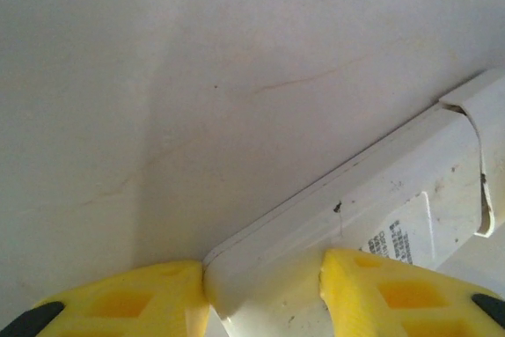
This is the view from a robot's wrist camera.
> How much do I need to move up or down, in my own frame, to center the gripper on the cover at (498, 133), in centimeters?
up by 2.2 cm
> Before grasping the remote control, does the gripper need to go left?
no
> How far forward of the tool tip is the remote control, along the tool axis, in centimeters?
0.8 cm
> How far in front of the tool tip does the cover sit along the gripper's axis, ignoring sideways offset, in centimeters?
3.4 cm
> Estimate how far from the lens the printed label is. I need it in centimeters.
9.8 cm
> vertical offset, wrist-cam image, gripper line to the remote control
I need it in centimeters.
up by 1.6 cm
